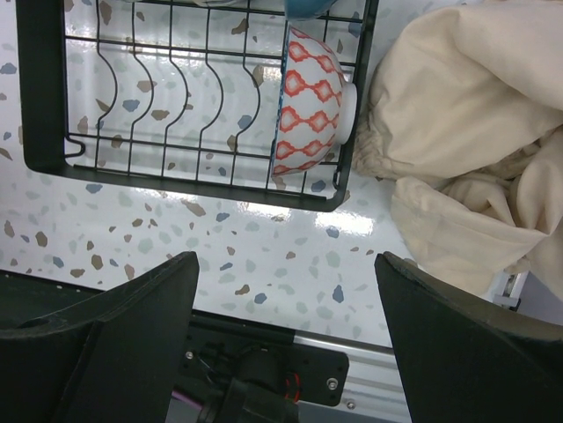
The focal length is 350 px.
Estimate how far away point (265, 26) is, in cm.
32.8
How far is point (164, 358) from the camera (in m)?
0.110
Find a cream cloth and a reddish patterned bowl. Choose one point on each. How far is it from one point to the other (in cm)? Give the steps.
Cream cloth: at (466, 94), depth ≈ 27.0 cm
Reddish patterned bowl: at (318, 99), depth ≈ 23.3 cm
Difference across the image ≈ 12.1 cm
Depth difference = 27.0 - 23.3 = 3.7 cm
Straight-line distance = √(difference across the image² + depth difference²) = √(12.1² + 3.7²) = 12.7 cm
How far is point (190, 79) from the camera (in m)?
0.346
